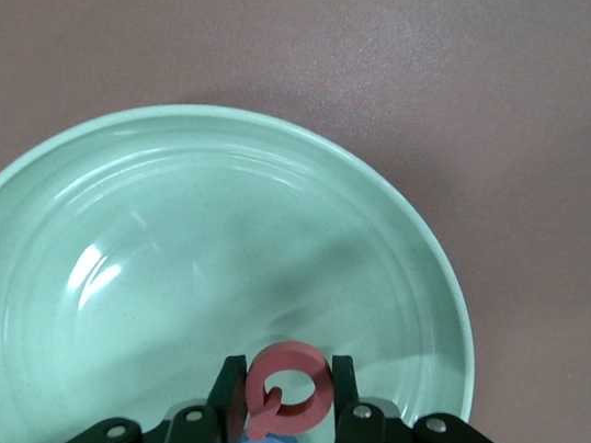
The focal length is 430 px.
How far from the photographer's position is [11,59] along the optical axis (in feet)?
0.530

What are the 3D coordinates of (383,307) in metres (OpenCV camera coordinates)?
(0.035, 0.034, 0.167)

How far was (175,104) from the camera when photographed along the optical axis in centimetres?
16.2

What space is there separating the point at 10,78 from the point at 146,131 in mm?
63

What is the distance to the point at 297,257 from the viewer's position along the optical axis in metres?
0.167

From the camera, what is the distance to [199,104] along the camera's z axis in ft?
0.530

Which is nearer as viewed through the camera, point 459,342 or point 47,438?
point 459,342

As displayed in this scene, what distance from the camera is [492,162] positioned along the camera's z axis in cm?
16.1

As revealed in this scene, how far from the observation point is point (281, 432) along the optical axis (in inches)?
6.05

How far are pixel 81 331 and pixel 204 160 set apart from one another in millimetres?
88

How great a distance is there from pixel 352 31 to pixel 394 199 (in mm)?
66

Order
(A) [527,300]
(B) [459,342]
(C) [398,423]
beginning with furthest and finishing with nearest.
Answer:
(A) [527,300] → (B) [459,342] → (C) [398,423]

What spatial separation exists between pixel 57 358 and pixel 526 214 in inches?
7.84

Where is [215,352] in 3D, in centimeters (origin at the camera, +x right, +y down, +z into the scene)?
(-3.3, 5.4, 17.6)

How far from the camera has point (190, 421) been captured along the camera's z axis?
0.377 feet

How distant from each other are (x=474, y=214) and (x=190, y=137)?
11.1 centimetres

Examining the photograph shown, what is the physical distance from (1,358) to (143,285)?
62mm

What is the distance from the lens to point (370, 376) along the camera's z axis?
0.174 m

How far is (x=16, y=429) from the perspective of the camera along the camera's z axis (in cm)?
17.3

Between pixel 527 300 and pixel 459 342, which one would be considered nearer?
pixel 459 342

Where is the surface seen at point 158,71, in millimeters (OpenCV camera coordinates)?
(-51, -56, 160)

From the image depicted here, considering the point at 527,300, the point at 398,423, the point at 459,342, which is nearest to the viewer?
the point at 398,423
